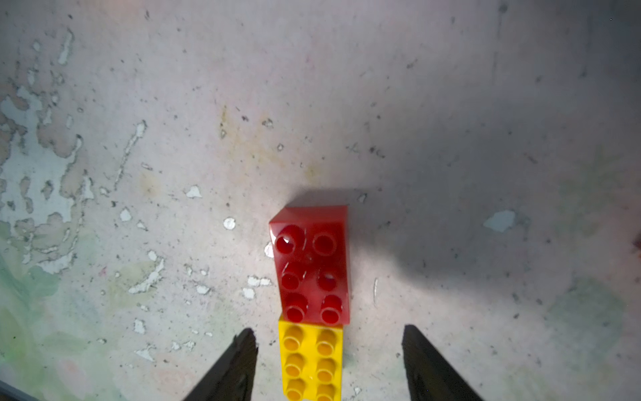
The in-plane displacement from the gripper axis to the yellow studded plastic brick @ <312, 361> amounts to 6 mm to the left and 27 mm down.
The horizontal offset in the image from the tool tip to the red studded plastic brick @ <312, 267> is 5 mm to the left.
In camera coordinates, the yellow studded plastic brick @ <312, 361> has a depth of 113 mm.
